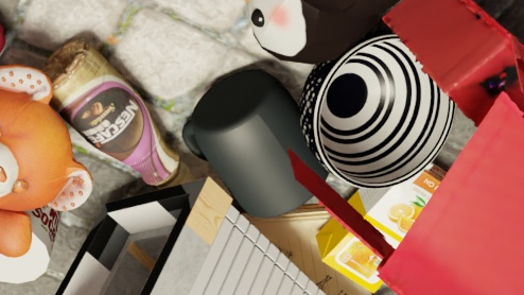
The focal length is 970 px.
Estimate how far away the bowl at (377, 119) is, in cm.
75.7
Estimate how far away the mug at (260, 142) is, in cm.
80.4
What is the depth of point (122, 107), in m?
0.788
